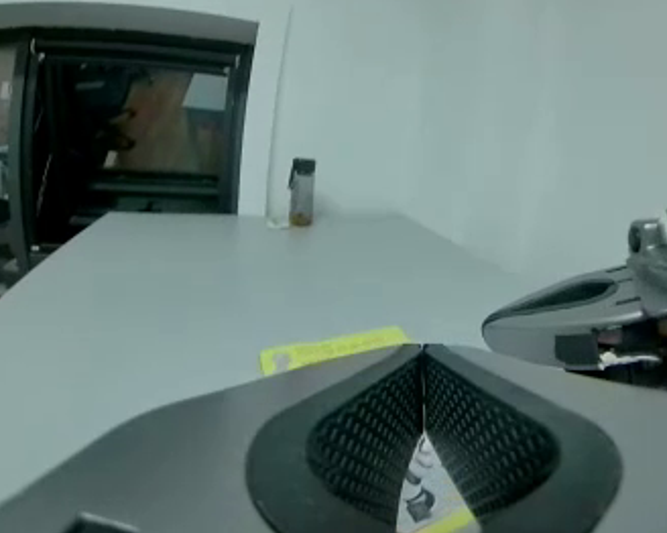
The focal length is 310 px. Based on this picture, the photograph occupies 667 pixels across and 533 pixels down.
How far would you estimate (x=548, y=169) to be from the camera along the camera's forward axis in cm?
72.5

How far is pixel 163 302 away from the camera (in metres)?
0.49

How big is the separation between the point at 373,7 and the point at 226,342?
42.32 inches

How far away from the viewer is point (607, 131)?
524mm

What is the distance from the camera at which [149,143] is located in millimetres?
1353

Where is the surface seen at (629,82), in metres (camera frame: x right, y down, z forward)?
(0.707, -0.434, 0.431)

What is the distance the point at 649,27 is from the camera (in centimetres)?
33.2

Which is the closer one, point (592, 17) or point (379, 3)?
point (592, 17)

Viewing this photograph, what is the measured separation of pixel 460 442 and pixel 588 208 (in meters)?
0.84

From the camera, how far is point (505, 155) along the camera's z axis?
738 mm

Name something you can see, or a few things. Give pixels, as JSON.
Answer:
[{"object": "book", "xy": [336, 348]}]

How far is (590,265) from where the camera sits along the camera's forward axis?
63.4 cm

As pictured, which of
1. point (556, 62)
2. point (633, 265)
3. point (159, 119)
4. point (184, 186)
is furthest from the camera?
point (184, 186)

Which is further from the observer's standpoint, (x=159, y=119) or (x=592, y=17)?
(x=159, y=119)

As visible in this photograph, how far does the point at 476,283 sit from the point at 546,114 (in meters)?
0.60

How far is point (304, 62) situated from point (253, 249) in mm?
612

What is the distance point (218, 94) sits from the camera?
1.21 meters

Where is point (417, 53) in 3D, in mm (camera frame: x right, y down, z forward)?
(272, -766, 908)
